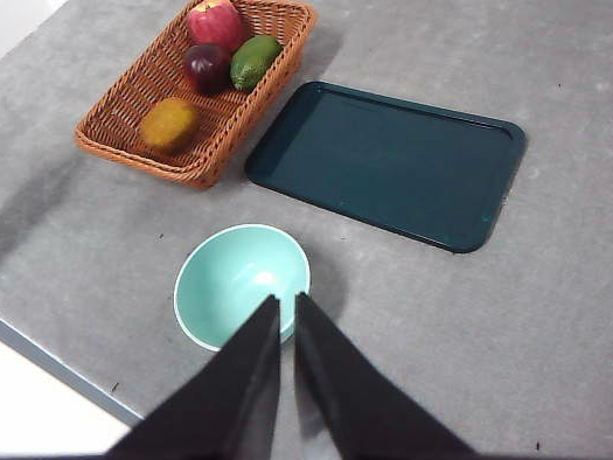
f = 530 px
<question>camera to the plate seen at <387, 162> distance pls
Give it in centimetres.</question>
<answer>55.5</answer>
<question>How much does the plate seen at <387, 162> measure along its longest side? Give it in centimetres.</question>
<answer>27.0</answer>
